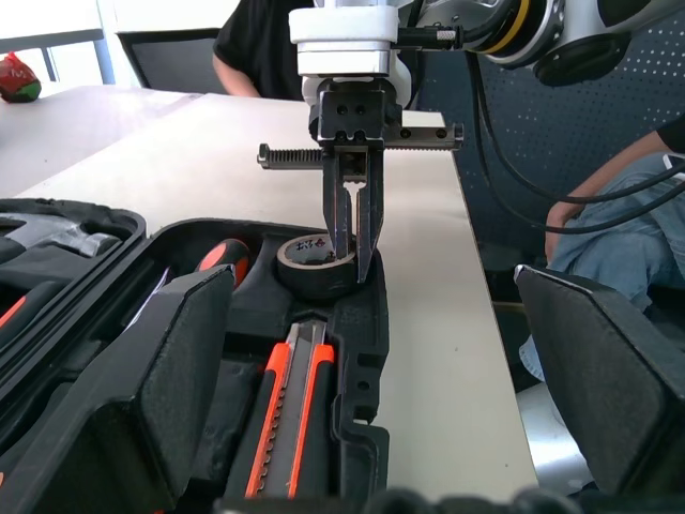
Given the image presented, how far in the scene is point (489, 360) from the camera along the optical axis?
0.220 metres

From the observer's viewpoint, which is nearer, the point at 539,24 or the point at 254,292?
the point at 254,292

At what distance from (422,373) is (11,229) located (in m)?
0.272

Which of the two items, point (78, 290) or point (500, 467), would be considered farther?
point (78, 290)

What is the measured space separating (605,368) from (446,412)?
0.130m

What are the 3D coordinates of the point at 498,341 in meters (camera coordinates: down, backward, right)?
(0.044, -0.232, 0.087)

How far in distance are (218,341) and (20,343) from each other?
0.454 feet

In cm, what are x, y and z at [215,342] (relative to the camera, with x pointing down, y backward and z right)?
(1.7, -8.9, -2.7)

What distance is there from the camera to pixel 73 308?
0.647ft

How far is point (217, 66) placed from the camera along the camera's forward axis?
931 millimetres

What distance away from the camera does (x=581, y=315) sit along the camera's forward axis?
77 millimetres

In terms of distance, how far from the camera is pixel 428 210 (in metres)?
0.372

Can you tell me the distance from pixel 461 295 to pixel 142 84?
1159 millimetres

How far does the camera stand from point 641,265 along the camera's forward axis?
819mm

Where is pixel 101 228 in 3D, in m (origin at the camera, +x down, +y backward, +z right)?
(-0.022, -0.276, -0.159)

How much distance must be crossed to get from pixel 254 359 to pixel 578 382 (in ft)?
0.511

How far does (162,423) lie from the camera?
0.208 feet

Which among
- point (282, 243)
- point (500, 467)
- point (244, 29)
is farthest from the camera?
point (244, 29)

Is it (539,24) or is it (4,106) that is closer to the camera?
(539,24)

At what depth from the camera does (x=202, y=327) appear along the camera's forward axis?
81 millimetres

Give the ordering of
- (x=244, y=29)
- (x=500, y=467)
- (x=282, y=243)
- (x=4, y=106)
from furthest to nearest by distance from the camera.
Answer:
(x=244, y=29) → (x=4, y=106) → (x=282, y=243) → (x=500, y=467)

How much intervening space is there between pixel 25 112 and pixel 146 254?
51.7cm

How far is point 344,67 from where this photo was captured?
19.8 cm
